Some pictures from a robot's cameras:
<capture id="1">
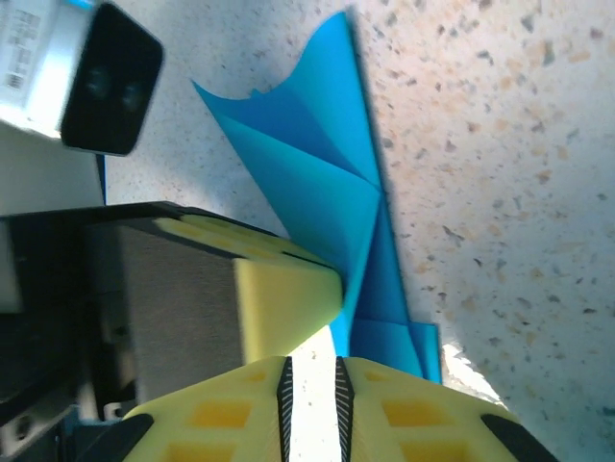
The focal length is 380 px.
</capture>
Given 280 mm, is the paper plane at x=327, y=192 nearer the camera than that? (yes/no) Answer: yes
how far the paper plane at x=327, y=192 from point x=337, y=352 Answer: 56 mm
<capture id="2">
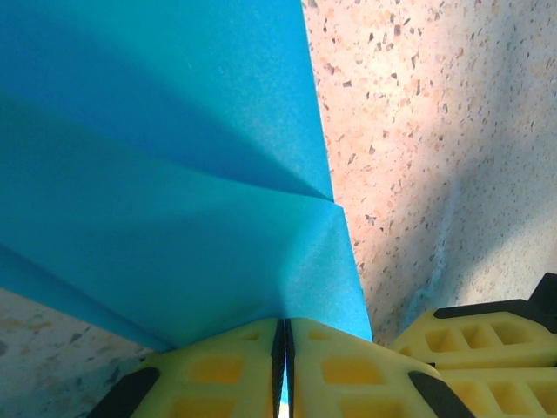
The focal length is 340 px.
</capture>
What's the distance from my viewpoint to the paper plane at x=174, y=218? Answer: 61 mm
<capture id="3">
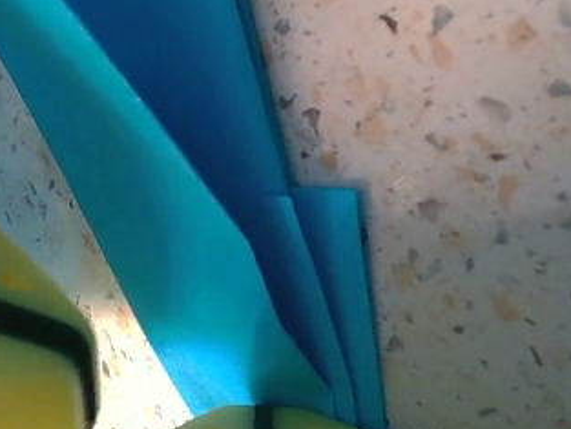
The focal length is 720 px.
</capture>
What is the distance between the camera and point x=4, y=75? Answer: 117 mm
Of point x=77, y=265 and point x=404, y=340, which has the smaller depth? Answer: point x=404, y=340
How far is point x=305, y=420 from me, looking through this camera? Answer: 86 mm
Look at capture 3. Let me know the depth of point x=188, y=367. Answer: 100 mm
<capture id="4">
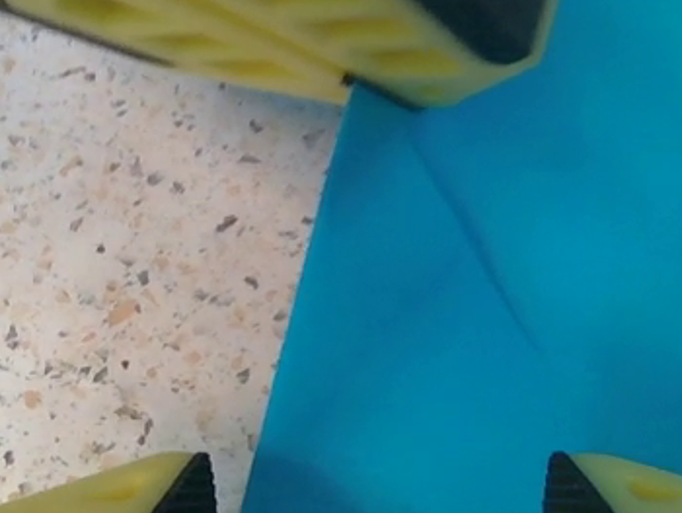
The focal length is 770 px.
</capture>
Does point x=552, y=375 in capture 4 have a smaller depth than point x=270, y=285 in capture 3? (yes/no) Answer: no
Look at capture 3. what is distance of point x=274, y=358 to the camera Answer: 88 mm
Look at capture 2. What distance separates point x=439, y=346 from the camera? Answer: 125 mm
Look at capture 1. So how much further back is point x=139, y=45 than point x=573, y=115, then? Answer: 49 mm
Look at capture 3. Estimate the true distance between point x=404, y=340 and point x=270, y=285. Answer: 16 mm
